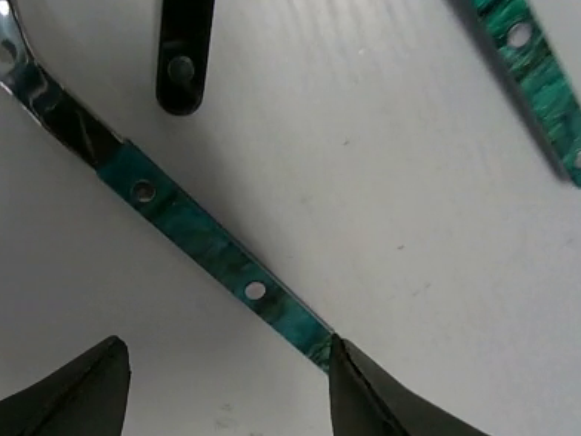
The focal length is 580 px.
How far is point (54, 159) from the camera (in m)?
0.16
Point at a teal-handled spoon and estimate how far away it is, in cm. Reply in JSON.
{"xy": [200, 235], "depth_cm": 17.1}
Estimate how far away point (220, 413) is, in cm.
21.7
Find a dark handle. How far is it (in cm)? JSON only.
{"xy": [187, 9], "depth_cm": 13.8}
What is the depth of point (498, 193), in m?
0.18
